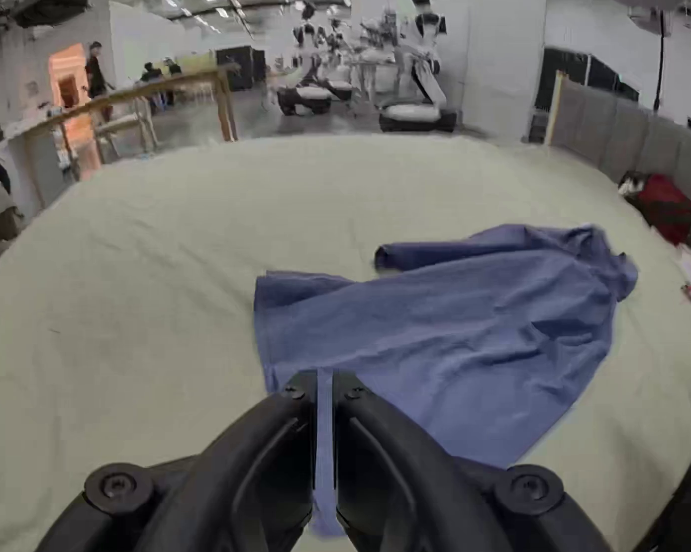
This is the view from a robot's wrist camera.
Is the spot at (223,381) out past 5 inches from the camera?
Yes.

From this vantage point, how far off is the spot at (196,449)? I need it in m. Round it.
0.18

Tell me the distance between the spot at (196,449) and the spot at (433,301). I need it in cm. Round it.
26

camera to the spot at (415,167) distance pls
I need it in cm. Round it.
63

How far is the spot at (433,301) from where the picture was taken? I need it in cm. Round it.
30

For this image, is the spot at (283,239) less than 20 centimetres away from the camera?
No.

